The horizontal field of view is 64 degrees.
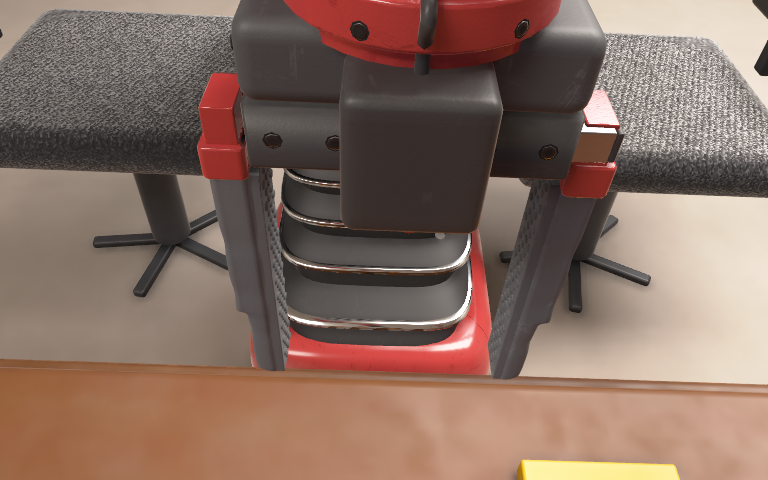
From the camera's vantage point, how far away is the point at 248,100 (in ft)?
0.47

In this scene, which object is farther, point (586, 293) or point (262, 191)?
point (586, 293)

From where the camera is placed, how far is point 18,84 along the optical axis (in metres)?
1.12

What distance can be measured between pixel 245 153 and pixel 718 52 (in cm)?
142.4

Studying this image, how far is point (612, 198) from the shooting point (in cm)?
136.9

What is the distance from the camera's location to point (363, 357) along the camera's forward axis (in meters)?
1.04

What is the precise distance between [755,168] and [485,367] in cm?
57.5

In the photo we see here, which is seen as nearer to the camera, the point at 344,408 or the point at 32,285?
the point at 344,408

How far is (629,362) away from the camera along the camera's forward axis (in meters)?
1.33

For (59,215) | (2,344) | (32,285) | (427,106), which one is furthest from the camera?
(59,215)

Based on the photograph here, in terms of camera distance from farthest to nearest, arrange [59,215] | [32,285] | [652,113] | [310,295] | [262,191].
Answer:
[59,215] > [32,285] > [652,113] > [310,295] > [262,191]

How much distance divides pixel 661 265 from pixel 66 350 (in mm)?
1392

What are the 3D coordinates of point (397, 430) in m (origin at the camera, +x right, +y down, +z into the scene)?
(0.008, 0.117, 0.378)

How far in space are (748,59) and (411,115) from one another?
265.4 cm

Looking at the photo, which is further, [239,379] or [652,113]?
[652,113]

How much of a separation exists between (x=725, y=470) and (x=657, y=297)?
1182 mm

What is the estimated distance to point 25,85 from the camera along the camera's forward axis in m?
1.12

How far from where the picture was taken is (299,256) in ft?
3.49

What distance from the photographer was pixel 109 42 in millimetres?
1243

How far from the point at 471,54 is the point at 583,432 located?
0.32 metres

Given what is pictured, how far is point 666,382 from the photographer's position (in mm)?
428

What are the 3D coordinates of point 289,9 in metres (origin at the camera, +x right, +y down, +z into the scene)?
(-0.020, -0.049, 0.132)

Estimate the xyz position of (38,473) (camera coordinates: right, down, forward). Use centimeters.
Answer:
(-19.7, 13.3, 35.1)
